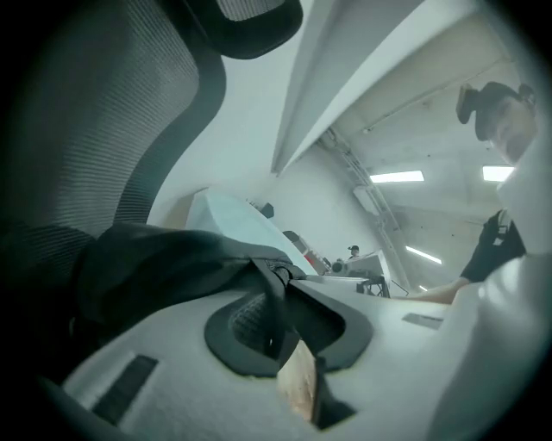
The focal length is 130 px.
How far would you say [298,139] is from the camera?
3.616ft

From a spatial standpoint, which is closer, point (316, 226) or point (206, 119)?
point (206, 119)

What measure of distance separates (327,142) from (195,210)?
3.917m

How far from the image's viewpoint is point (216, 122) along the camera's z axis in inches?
12.44

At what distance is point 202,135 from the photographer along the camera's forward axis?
312 mm

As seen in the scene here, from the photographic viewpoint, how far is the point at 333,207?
3794 millimetres

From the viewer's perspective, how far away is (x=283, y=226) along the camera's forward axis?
374.0cm

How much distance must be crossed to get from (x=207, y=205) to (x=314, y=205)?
11.717ft

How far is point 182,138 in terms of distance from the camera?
0.165 m

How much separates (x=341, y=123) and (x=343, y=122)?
62 millimetres

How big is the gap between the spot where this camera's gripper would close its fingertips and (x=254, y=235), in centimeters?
48.9

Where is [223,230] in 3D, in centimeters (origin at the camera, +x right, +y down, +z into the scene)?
(-17.1, 3.4, 39.5)

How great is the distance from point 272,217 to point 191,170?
3289mm

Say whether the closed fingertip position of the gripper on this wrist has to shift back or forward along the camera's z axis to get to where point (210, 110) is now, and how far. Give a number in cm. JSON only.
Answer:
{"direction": "forward", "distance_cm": 6.7}

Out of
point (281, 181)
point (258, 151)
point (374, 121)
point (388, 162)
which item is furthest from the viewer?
point (281, 181)

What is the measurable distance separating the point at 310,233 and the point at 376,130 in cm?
308.8

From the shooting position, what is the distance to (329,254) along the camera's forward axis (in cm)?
394.6

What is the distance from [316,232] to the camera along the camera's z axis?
3839mm

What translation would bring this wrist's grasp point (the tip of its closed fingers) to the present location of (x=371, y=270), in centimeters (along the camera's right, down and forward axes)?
(13.7, 2.6, 5.8)

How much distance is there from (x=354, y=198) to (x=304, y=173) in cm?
183.3

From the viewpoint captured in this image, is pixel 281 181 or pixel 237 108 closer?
pixel 237 108

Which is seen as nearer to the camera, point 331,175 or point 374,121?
point 374,121

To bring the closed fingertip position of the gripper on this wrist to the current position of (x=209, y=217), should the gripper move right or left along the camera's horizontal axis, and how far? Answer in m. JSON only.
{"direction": "left", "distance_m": 0.240}

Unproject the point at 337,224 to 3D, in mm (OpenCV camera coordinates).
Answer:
(1878, 151, 3864)

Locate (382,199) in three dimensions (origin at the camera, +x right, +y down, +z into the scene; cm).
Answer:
(295.3, -57.1, 307.2)

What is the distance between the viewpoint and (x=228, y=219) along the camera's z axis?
0.502 metres

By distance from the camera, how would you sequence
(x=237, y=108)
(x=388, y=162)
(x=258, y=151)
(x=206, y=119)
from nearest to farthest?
(x=206, y=119)
(x=237, y=108)
(x=258, y=151)
(x=388, y=162)
